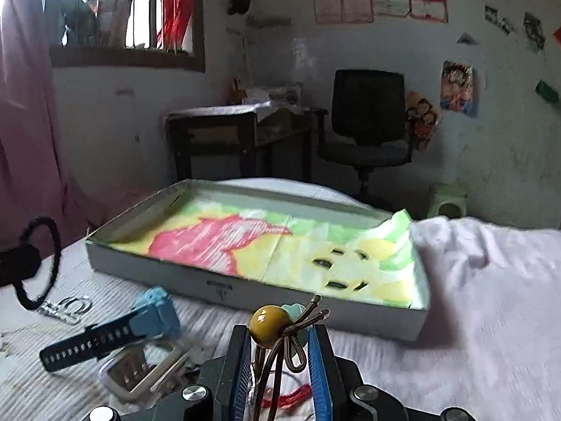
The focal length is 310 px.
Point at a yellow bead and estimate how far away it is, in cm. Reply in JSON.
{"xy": [271, 319], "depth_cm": 12.4}
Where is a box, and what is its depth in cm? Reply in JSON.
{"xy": [387, 321], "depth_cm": 24.2}
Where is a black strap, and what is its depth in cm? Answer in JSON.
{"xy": [96, 342], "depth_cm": 17.4}
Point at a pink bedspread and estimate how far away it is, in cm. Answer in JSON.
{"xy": [512, 308], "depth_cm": 28.2}
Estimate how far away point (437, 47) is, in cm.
151.6
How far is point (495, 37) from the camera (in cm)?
129.9
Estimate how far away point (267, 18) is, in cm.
175.0
